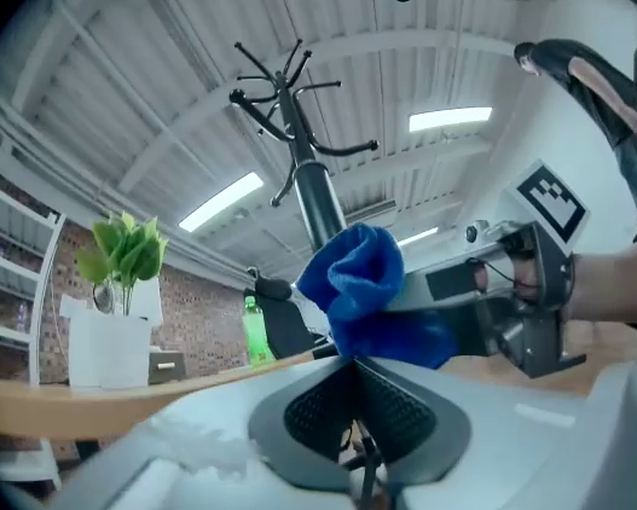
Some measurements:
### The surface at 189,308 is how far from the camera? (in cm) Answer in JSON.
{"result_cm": 268.5}

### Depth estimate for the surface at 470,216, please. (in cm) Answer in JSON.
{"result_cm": 414.5}

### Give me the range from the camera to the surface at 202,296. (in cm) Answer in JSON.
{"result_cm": 307.1}

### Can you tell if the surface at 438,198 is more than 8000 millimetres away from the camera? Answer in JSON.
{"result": false}

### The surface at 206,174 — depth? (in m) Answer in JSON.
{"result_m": 2.169}

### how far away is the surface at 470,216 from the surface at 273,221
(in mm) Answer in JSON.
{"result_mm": 5275}

